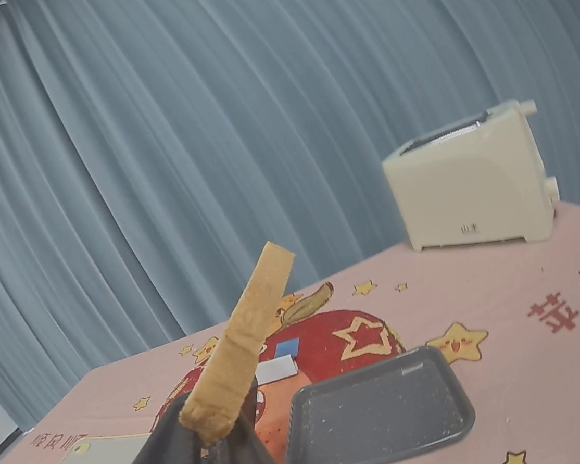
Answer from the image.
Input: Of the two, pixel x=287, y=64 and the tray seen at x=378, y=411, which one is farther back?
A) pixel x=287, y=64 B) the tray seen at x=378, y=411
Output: A
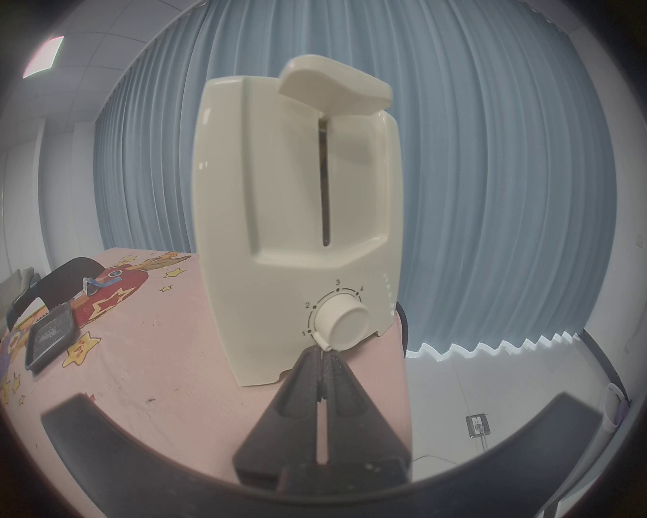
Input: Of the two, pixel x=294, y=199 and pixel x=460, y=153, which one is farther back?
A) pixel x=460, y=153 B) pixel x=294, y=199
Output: A
